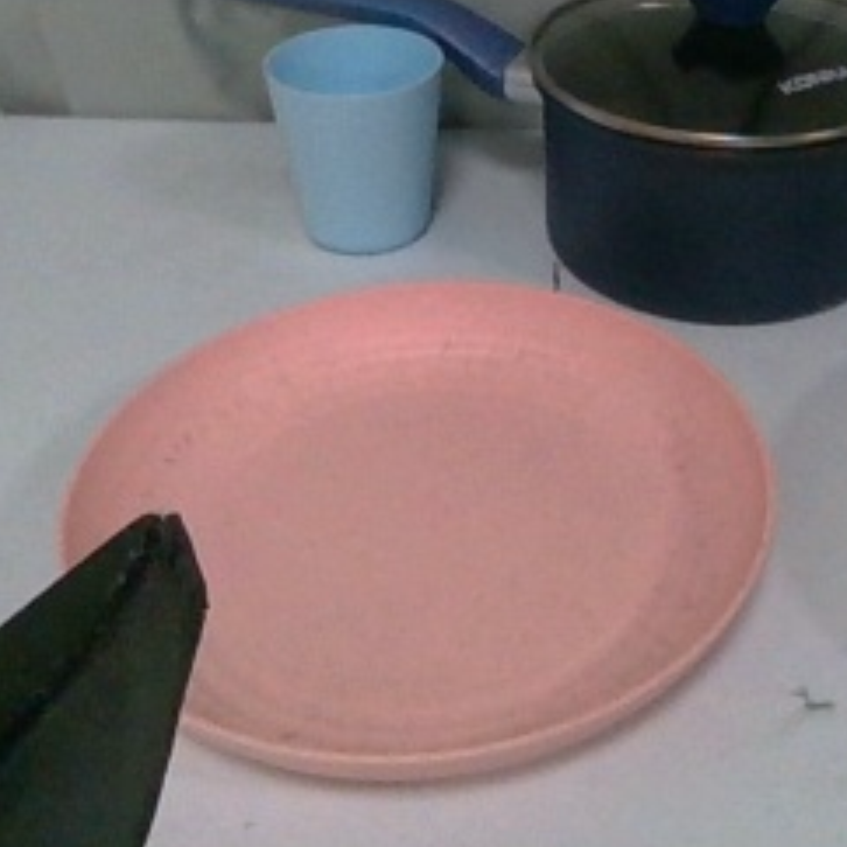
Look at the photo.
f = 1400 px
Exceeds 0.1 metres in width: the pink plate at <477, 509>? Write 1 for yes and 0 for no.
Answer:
1
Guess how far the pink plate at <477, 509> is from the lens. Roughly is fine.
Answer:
Its depth is about 48 centimetres.
